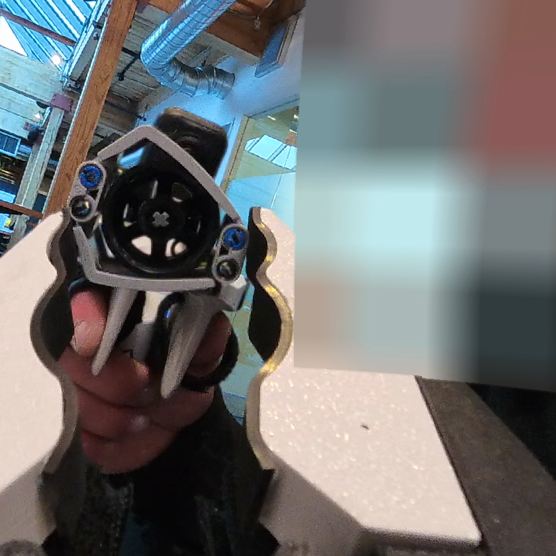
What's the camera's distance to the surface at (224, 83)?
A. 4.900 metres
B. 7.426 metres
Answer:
A
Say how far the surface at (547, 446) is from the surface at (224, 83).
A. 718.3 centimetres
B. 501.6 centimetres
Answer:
B
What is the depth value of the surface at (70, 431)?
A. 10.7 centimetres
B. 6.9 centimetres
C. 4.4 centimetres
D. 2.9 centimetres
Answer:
B
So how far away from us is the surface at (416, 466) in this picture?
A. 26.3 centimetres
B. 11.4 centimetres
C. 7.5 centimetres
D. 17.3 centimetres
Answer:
C
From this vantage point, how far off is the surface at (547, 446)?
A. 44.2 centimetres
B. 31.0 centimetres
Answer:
B
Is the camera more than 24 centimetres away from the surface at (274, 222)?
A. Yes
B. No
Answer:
B
